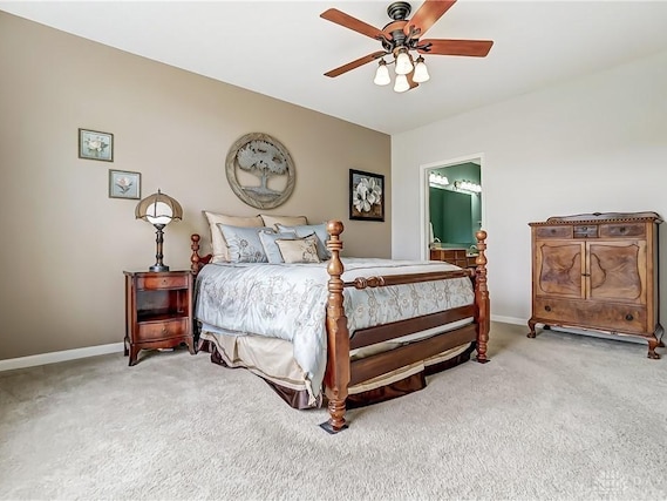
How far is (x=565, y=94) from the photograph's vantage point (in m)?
3.78

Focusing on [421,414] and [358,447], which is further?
[421,414]

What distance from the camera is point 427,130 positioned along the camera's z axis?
16.9 feet

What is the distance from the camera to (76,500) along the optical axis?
1.31m

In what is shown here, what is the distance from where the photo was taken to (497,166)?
14.3ft

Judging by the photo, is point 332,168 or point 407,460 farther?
point 332,168

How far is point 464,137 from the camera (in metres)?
4.71

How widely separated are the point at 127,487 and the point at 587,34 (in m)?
4.17

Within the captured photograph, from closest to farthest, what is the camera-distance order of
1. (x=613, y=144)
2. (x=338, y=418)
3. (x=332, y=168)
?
(x=338, y=418) → (x=613, y=144) → (x=332, y=168)

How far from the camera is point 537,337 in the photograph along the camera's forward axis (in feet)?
11.6

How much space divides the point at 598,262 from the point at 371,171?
10.3 feet

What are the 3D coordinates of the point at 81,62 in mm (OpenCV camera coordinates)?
(-2096, -1565, 3110)

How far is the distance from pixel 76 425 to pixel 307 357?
1.20 metres

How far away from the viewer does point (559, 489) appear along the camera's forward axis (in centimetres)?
129

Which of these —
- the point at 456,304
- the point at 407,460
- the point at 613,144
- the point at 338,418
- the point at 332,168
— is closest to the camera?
the point at 407,460

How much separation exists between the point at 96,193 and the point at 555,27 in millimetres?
3986

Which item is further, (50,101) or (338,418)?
(50,101)

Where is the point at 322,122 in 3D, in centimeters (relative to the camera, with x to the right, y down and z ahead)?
(-13, -168, 476)

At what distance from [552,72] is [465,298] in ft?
8.43

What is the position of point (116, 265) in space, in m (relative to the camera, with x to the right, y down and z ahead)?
(-1.89, 0.13, 3.25)

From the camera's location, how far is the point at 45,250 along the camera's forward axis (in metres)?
2.94

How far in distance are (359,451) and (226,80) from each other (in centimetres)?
373

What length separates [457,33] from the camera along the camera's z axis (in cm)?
295
